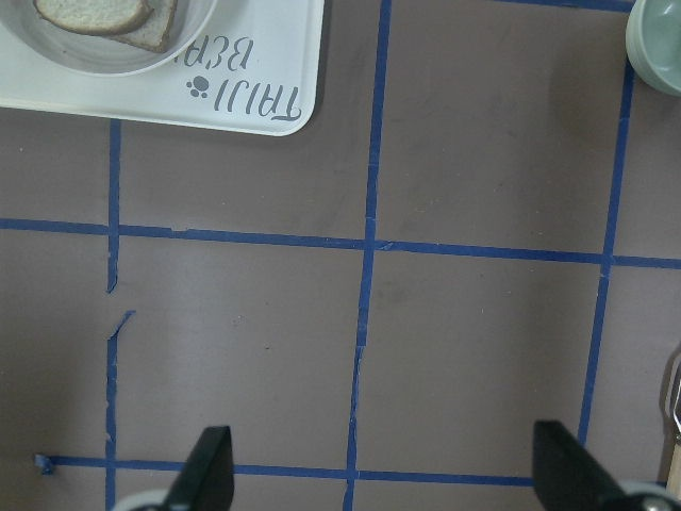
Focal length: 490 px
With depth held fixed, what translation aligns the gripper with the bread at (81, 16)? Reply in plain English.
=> Approximately 0.227 m left and 0.225 m up.
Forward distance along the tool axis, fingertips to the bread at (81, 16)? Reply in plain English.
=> The bread at (81, 16): 0.268 m.
